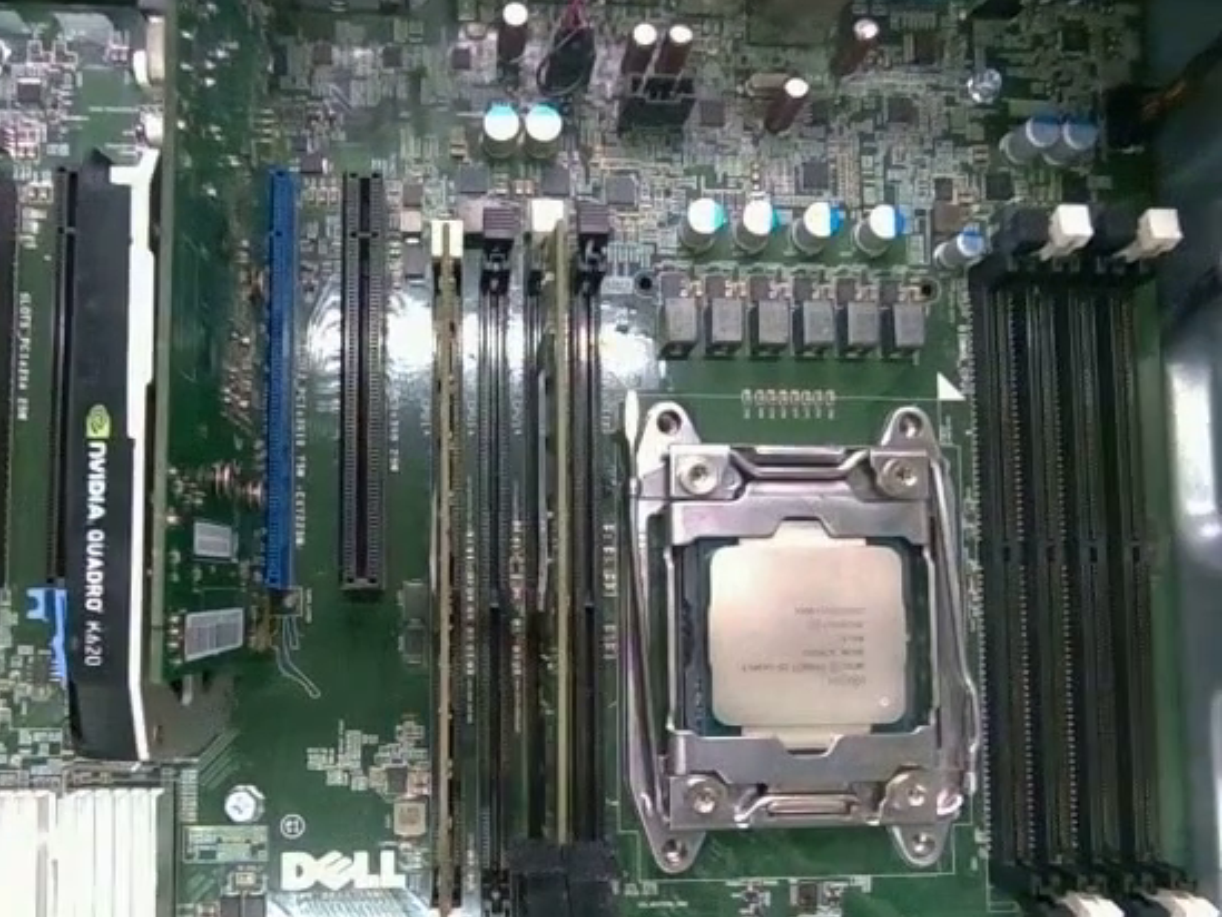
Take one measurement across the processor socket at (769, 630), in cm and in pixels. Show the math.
Real span: about 7.7 cm
Edges: (622, 634), (962, 625)
Span in the image = sqrt((962 - 622)^2 + (634 - 625)^2) = 340 px
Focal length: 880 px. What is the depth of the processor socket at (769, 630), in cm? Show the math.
Depth = focal length * real span / span in the image = 880 * 7.7 / 340 = 19.9 cm
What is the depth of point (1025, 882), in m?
0.19
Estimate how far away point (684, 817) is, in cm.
19.0
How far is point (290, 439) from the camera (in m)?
0.19
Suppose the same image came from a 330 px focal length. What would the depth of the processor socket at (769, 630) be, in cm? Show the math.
Depth = focal length * real span / span in the image = 330 * 7.7 / 340 = 7.5 cm
